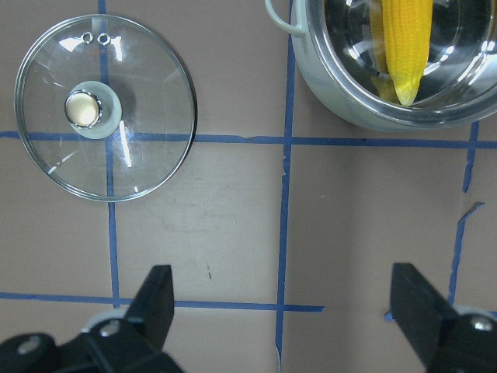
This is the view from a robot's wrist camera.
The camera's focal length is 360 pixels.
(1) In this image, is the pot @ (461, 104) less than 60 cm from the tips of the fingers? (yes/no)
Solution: Yes
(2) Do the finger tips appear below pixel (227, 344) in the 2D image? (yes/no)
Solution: No
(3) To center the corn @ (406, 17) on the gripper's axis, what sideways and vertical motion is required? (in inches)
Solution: 5.3 in right; 6.3 in up
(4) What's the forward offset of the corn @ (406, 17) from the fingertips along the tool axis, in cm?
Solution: ~24.2 cm
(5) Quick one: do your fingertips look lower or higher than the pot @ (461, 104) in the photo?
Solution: Lower
